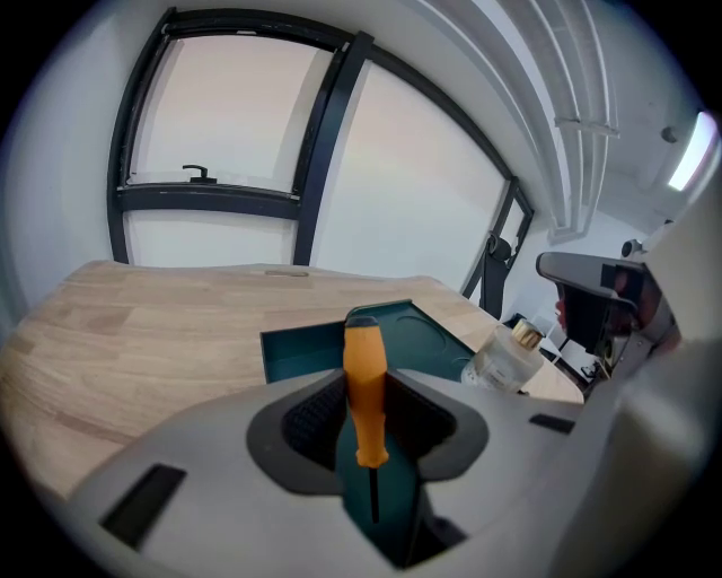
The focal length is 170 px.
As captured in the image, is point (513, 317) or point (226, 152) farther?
point (513, 317)

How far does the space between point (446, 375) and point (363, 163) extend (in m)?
0.84

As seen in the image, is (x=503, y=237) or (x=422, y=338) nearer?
(x=422, y=338)

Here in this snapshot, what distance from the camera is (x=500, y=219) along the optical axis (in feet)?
4.14

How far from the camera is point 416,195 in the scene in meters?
0.87

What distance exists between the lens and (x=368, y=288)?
480 mm

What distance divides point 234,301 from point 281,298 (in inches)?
3.52

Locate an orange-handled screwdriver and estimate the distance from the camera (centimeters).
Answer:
[363, 385], 9.9 centimeters

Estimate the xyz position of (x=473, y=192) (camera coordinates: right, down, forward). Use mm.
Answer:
(829, -708, 1031)

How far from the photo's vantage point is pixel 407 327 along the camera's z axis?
22.6cm

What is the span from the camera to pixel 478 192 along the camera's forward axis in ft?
3.47

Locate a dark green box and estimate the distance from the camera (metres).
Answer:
(429, 331), 0.229 metres

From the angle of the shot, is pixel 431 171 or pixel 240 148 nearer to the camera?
pixel 240 148

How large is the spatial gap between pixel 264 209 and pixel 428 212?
89.0cm

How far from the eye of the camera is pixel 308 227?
2.130ft

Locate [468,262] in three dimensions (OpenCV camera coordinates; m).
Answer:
(1.002, -0.237, 1.427)

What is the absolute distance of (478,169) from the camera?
950 mm

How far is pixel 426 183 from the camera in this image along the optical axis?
0.85m

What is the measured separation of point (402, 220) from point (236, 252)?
84.7 centimetres

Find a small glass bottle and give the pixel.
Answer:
(508,356)
